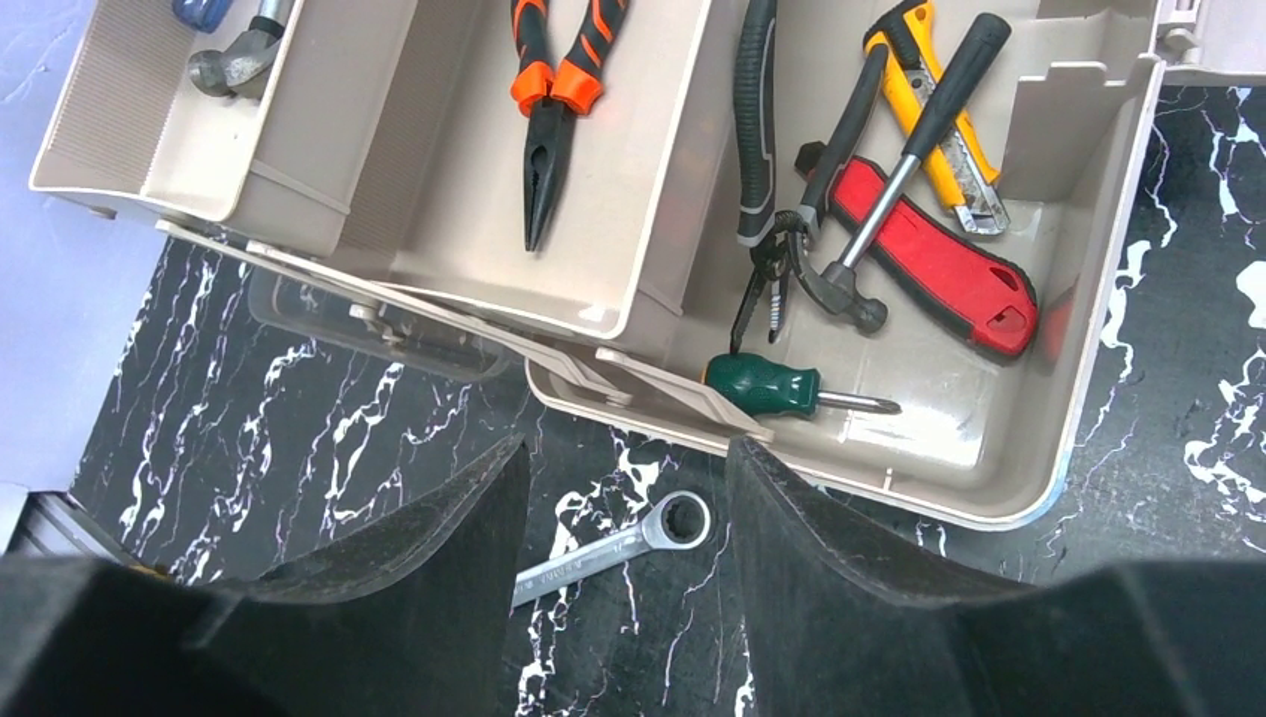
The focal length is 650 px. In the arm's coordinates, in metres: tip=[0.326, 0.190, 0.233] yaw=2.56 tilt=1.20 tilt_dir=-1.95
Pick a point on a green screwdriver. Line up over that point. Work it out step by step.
Green screwdriver: pixel (766, 387)
Where the gripper would land: (814, 502)
Gap right in the image ~ -0.013 m
Gap up in the image ~ 0.056 m
Image right, in the arm's axes = (cos(yaw), sin(yaw)) = (cos(2.56), sin(2.56)) = (-0.836, 0.549)
Image up, in the arm's axes = (-sin(yaw), cos(yaw)) = (-0.549, -0.836)
Move = gap right * image right + gap up * image up = -0.013 * (-0.836, 0.549) + 0.056 * (-0.549, -0.836) = (-0.020, -0.054) m
Goal = tip + move = (0.326, 0.190) + (-0.020, -0.054) = (0.306, 0.136) m
Length of the move = sqrt((-0.020)**2 + (-0.054)**2) = 0.058 m
Lined up to begin with (within 0.02 m)? 0.058 >= 0.02, so no
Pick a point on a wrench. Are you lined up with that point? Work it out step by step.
Wrench: pixel (674, 529)
Where the gripper would land: (814, 502)
Gap right in the image ~ -0.079 m
Gap up in the image ~ -0.013 m
Image right, in the arm's axes = (cos(yaw), sin(yaw)) = (cos(2.56), sin(2.56)) = (-0.836, 0.549)
Image up, in the arm's axes = (-sin(yaw), cos(yaw)) = (-0.549, -0.836)
Move = gap right * image right + gap up * image up = -0.079 * (-0.836, 0.549) + (-0.013) * (-0.549, -0.836) = (0.073, -0.033) m
Goal = tip + move = (0.326, 0.190) + (0.073, -0.033) = (0.399, 0.157) m
Length of the move = sqrt(0.073**2 + (-0.033)**2) = 0.080 m
Lined up (within 0.02 m)? 0.080 >= 0.02, so no
